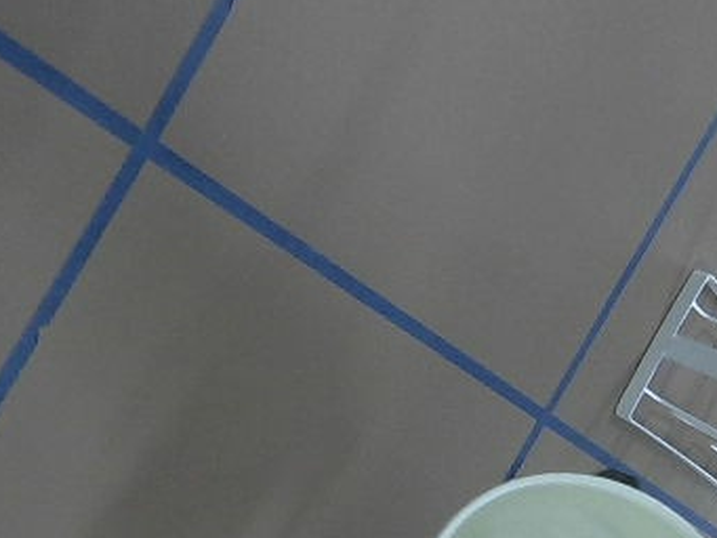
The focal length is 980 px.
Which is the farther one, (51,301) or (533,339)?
(533,339)

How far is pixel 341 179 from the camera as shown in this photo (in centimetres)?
54.9

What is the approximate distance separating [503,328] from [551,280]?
5.1 cm

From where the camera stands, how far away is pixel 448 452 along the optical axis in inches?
26.50

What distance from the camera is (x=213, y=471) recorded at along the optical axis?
55.0 cm

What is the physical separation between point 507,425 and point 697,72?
28.6 cm

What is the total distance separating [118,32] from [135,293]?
5.02 inches

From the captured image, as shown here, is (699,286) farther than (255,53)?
Yes

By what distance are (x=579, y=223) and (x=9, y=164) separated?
15.83 inches

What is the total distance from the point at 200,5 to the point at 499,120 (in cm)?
22.0

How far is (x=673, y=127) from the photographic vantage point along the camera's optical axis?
0.72m

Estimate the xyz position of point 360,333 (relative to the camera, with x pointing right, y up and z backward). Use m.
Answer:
(0.001, -0.039, -0.591)

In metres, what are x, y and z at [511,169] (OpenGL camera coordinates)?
(0.097, 0.063, -0.632)

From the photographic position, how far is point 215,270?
0.51 m

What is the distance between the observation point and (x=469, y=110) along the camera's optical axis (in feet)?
1.95

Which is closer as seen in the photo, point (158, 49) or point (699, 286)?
point (158, 49)

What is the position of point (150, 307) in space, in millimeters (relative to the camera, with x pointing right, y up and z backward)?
(-107, -20, -495)

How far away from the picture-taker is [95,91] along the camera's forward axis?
1.463ft

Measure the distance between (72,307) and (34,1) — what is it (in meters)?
0.14

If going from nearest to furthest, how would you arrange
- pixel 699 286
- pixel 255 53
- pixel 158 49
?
pixel 158 49
pixel 255 53
pixel 699 286

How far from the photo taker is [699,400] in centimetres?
85.5

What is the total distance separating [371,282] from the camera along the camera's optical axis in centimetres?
58.6

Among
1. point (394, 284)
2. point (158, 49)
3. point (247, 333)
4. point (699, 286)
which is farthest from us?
point (699, 286)
